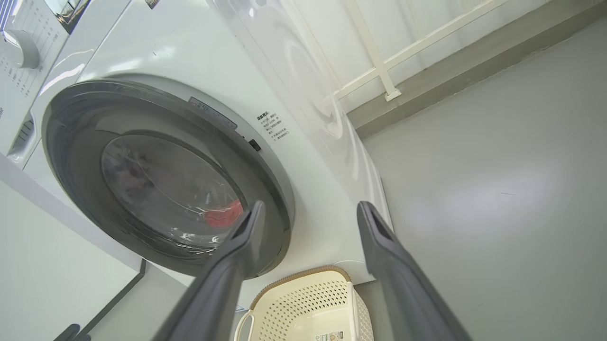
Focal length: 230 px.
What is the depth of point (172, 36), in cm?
28.9
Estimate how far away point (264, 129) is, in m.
0.348
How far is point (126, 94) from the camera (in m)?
0.292
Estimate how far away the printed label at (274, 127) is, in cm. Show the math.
Real size: about 4.6 cm
Opposite edges: (264, 112), (282, 138)
Size in pixels = sqrt((282 - 264)^2 + (138 - 112)^2) = 32 px
Depth = focal length * real size / size in pixels = 230 * 4.6 / 32 = 33.1 cm
